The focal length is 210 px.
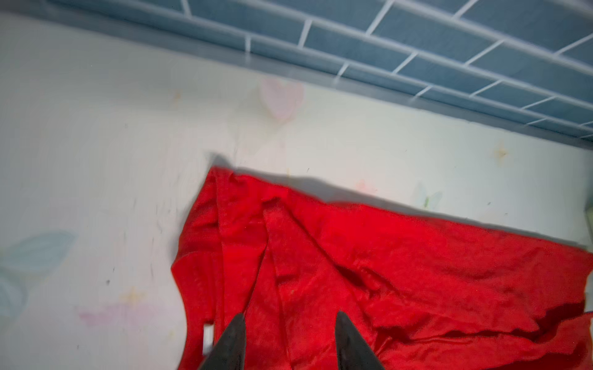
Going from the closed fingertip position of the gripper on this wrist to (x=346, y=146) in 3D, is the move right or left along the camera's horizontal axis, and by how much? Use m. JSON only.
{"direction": "right", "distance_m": 0.070}

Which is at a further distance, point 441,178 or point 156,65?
point 441,178

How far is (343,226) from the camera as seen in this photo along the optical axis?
0.853ft

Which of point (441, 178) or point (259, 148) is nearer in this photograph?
point (259, 148)

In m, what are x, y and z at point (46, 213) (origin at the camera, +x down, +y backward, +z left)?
(0.019, -0.198, 0.235)

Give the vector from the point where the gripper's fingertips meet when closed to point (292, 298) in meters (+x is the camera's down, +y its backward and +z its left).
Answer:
(0.064, -0.144, -0.001)

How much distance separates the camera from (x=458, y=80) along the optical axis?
0.247 meters

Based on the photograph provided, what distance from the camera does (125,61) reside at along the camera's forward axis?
8.59 inches

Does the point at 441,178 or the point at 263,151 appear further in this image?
the point at 441,178

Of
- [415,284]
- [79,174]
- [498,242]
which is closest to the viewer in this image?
[79,174]

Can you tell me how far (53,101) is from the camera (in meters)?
0.204

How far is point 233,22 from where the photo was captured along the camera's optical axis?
20.5 centimetres

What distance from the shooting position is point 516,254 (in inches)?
12.52

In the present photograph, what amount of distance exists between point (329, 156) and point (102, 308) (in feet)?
0.931

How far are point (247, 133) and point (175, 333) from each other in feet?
0.707

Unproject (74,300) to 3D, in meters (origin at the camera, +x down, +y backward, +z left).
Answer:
(0.098, -0.199, 0.210)

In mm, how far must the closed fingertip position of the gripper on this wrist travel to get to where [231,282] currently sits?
156

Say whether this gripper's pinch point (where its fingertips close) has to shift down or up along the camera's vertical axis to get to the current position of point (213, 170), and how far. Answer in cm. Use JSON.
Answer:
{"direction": "up", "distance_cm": 7.2}

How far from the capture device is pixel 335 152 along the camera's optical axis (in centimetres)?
26.4

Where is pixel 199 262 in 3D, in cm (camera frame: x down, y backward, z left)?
(7.1, -22.3, 9.9)

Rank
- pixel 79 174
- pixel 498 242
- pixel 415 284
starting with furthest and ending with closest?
pixel 498 242 → pixel 415 284 → pixel 79 174

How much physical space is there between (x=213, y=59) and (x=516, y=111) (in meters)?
0.412

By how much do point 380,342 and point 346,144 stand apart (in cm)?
23.9

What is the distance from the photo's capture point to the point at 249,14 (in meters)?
0.196

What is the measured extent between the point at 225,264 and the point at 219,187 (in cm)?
8.0

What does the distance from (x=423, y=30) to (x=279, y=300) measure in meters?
0.290

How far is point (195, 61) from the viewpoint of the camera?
0.763ft
